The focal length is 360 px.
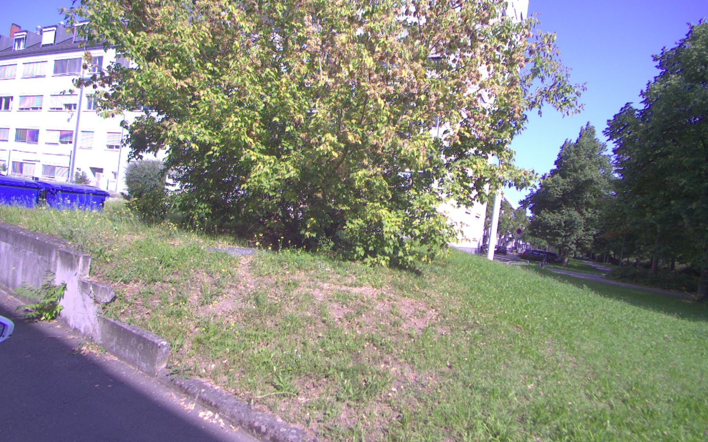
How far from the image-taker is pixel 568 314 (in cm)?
595

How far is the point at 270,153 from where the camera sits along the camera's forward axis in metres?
7.07

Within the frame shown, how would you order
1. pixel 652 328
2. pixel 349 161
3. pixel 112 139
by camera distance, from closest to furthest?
pixel 349 161
pixel 652 328
pixel 112 139

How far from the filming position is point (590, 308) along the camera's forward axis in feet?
22.4

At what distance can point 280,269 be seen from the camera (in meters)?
4.97

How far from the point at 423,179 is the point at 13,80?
46.4 metres

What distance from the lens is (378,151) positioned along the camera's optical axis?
252 inches

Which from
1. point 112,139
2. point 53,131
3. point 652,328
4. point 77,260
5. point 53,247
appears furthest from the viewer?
point 53,131

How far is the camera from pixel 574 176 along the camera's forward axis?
33.1 m

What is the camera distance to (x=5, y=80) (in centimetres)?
3611

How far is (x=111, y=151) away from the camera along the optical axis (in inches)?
1154

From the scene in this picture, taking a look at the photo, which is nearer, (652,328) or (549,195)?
(652,328)

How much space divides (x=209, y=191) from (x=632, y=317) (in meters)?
8.34

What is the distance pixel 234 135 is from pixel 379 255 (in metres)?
3.66

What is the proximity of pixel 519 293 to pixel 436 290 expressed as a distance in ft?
6.83

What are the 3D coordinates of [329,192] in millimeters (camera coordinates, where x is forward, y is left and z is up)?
(5819, 417, 592)

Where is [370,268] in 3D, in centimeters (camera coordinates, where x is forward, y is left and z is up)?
(603, -24, -60)

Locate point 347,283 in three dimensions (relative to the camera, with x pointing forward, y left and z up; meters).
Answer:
(5.17, 0.11, -0.72)

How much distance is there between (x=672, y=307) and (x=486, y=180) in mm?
9969

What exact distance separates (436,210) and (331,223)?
2.15 metres

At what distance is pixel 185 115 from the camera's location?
5.62 meters

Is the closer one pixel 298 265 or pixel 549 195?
pixel 298 265
